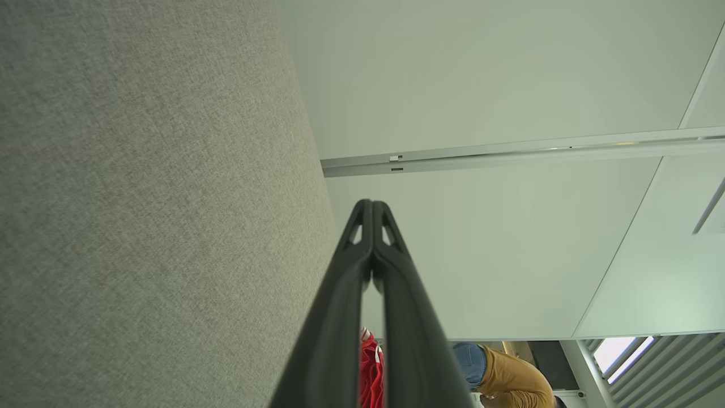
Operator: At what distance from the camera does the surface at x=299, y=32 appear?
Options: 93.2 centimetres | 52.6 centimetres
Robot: 52.6 centimetres
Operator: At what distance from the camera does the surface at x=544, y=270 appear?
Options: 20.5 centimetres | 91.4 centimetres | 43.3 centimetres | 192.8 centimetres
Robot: 91.4 centimetres
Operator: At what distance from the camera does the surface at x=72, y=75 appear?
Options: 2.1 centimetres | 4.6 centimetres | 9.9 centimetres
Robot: 9.9 centimetres
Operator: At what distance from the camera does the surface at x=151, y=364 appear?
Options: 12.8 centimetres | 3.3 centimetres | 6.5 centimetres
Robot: 12.8 centimetres
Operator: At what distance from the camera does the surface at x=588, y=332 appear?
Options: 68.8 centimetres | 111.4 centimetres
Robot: 111.4 centimetres
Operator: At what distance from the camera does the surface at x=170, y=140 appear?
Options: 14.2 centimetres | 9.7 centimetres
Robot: 14.2 centimetres
